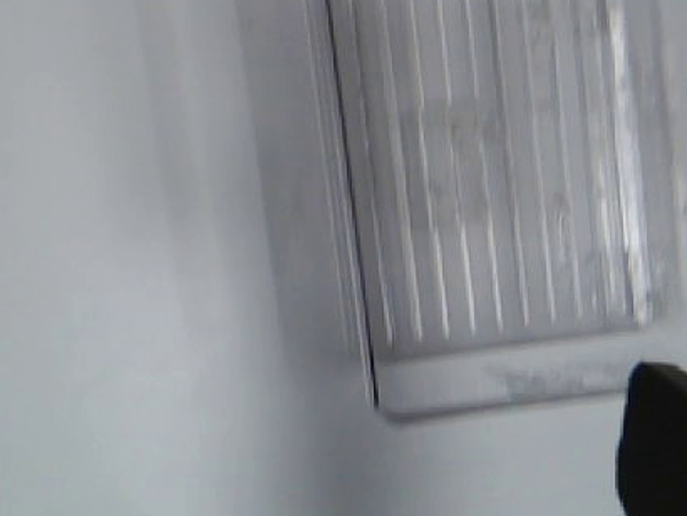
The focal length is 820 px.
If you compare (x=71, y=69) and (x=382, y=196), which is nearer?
(x=71, y=69)

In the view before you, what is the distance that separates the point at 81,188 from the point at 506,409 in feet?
0.63

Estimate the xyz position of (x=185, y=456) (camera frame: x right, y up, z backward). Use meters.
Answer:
(-0.063, -0.079, -0.332)

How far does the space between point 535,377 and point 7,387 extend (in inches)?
8.25

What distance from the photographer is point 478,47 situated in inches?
12.69

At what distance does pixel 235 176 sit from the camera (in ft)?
1.04

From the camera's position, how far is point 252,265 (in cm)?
32.4

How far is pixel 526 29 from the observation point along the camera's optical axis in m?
0.32

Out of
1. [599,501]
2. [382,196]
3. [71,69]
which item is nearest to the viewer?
[71,69]

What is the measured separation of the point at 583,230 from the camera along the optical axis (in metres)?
0.34

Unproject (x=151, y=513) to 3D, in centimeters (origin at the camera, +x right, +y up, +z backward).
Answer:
(-7.6, -10.1, -33.3)

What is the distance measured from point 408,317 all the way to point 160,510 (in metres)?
0.12

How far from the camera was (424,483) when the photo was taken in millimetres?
347

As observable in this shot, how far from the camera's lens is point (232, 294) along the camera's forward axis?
324 mm

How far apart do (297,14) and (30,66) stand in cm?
10.2

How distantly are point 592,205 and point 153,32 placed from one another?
0.19m

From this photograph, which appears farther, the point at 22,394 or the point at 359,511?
the point at 359,511

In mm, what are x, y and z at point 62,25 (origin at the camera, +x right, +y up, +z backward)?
(-105, 86, -300)

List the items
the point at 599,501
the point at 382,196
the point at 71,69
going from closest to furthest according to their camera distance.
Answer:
the point at 71,69, the point at 382,196, the point at 599,501

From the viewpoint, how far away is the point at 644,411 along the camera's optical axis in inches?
4.63

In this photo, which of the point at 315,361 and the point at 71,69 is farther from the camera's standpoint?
the point at 315,361

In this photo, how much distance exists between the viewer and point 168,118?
0.31 meters
